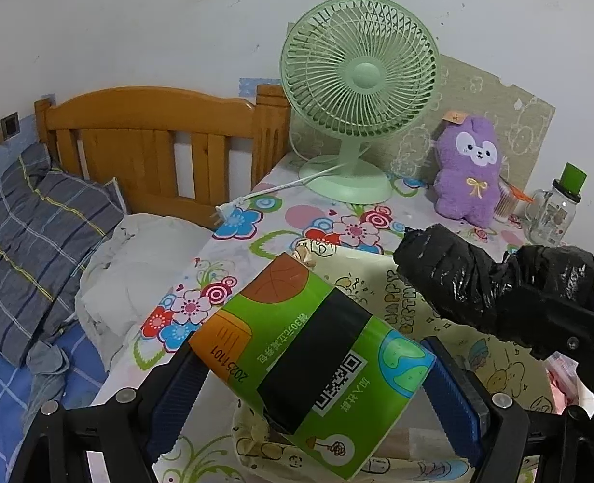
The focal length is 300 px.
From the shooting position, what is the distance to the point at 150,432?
0.061m

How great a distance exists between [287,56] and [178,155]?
18.74 inches

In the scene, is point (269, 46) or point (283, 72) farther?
point (269, 46)

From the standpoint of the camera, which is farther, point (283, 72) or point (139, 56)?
point (139, 56)

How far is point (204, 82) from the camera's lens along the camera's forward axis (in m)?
0.587

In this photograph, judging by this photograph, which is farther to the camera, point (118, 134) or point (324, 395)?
point (118, 134)

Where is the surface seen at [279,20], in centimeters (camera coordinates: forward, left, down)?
(47.8, 4.2, -44.8)

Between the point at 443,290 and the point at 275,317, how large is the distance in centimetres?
7.9

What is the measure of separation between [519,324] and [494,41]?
0.604 m

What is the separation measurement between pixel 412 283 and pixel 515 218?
61.0 cm

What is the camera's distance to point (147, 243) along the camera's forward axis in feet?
1.550

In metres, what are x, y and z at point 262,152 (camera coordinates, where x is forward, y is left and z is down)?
(0.618, 0.076, -0.192)

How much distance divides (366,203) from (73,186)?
79.9 centimetres

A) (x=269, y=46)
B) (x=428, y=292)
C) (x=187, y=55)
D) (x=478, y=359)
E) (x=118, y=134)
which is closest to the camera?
(x=428, y=292)

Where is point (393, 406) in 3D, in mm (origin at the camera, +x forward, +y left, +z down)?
(79, -29, 51)

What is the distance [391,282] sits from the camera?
0.718 feet

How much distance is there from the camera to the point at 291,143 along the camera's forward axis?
24.85 inches

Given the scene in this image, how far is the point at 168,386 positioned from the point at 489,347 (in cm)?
24.9

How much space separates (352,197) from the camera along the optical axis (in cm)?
48.0

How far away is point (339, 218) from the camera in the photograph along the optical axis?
0.441 m

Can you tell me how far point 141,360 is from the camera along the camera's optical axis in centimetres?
22.1

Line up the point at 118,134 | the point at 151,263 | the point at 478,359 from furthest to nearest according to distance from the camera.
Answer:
1. the point at 118,134
2. the point at 151,263
3. the point at 478,359

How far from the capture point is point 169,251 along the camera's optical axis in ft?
1.488
